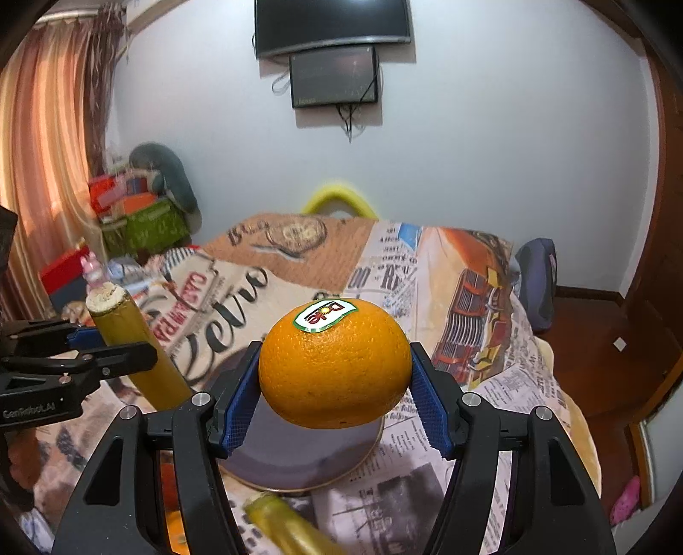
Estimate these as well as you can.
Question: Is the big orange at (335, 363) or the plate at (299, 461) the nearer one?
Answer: big orange

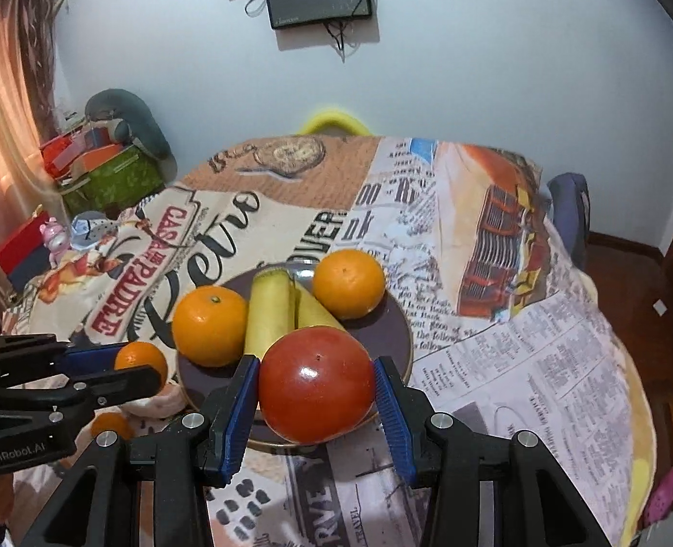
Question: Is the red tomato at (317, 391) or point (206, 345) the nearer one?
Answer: red tomato at (317, 391)

